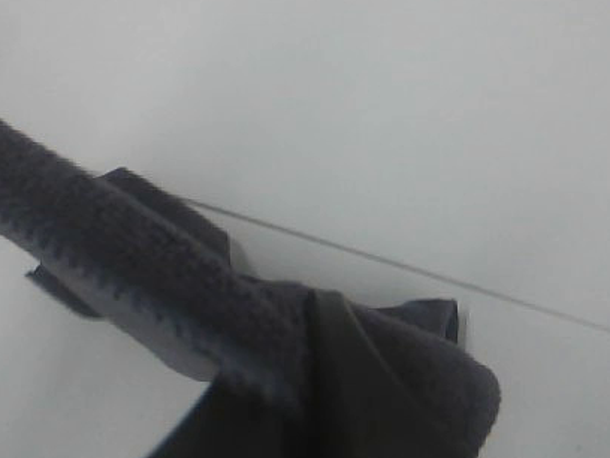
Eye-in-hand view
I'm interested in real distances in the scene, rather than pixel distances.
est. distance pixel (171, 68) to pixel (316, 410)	24.6in.
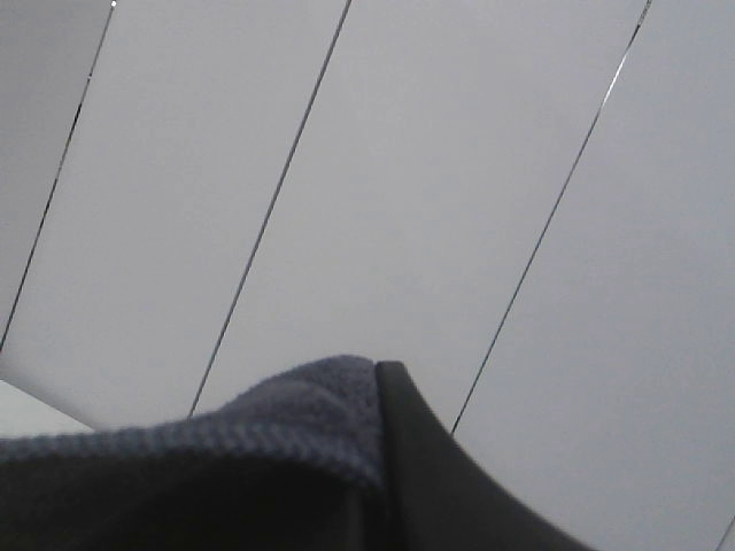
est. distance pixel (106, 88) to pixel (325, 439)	34.3in.
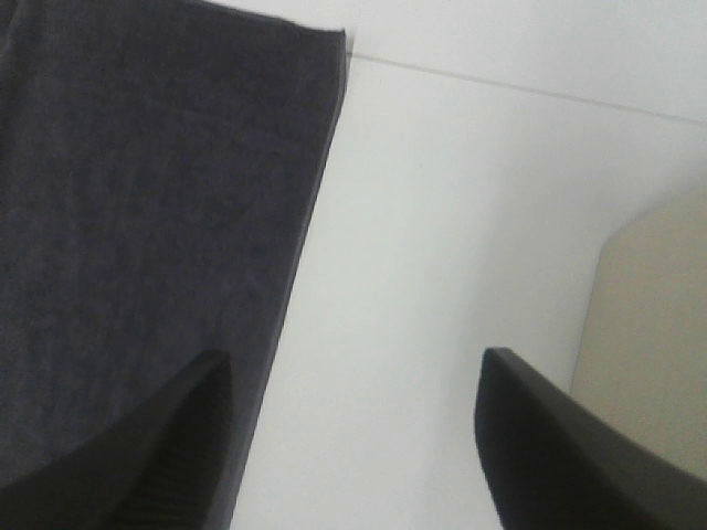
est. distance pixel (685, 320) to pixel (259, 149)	12.7in.
